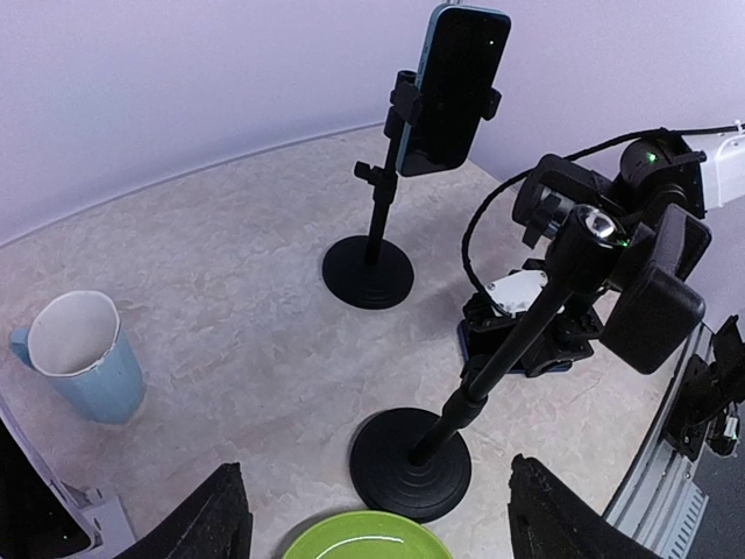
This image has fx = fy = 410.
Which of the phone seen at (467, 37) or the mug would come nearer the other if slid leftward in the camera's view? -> the phone
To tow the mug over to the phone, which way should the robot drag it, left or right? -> right
